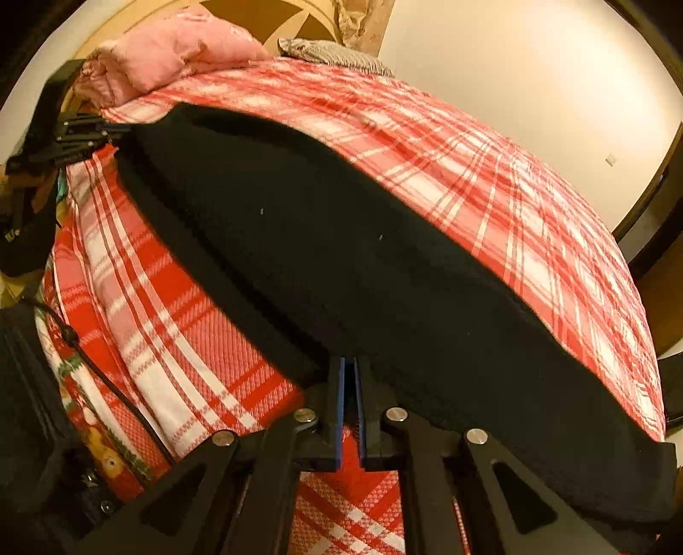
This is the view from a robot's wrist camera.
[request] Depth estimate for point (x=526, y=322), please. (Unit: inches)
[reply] 6.9 in.
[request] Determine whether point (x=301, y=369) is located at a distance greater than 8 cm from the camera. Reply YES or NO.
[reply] YES.
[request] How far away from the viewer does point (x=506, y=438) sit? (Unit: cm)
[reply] 13.0 cm.
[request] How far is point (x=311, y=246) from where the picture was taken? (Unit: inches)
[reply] 6.2 in.
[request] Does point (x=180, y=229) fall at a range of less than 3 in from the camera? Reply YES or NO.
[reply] NO.
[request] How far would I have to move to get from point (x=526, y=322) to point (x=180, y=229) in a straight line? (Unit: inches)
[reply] 11.1 in.
